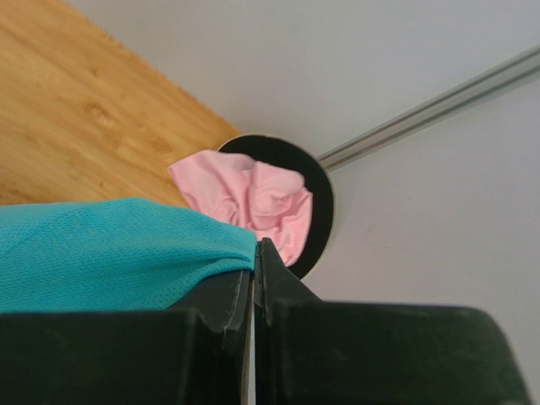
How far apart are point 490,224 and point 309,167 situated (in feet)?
1.05

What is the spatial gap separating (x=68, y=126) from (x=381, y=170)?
51.9 centimetres

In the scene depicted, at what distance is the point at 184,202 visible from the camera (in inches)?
24.55

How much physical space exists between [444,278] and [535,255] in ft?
0.33

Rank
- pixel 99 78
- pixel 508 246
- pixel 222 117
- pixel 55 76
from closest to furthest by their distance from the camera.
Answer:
1. pixel 508 246
2. pixel 55 76
3. pixel 99 78
4. pixel 222 117

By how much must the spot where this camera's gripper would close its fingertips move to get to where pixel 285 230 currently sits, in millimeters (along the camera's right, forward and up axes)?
(36, 519, -35)

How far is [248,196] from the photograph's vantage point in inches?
25.16

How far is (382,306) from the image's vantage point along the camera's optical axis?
0.04 meters

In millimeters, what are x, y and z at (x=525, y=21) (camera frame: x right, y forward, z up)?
(329, 480, 233)

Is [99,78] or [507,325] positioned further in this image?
[99,78]

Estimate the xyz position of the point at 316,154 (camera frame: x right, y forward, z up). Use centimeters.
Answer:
(9.8, 78.1, 10.3)

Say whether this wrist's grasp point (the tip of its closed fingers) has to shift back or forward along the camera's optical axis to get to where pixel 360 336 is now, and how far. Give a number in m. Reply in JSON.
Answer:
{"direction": "back", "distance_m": 0.116}

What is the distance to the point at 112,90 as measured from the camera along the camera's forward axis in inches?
23.28

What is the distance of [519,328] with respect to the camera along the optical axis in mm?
388

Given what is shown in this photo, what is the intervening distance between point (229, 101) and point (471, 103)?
0.41 metres

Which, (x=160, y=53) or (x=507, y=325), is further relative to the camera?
(x=160, y=53)

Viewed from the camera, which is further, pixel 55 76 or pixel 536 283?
pixel 55 76

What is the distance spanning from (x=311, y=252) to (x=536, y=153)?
0.36 m

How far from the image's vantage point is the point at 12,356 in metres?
0.03

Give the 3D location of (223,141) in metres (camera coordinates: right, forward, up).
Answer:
(-0.094, 0.725, 0.123)

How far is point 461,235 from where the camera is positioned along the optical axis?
486mm

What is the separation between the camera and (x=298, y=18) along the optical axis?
52.8 centimetres

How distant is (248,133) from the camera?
0.76 metres

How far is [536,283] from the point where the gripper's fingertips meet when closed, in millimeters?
390

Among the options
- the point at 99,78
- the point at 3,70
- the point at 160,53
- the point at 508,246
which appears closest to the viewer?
the point at 508,246

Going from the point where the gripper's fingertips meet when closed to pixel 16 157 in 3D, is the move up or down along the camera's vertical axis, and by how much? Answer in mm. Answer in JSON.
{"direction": "up", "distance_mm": 78}

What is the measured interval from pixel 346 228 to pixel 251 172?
19.7cm
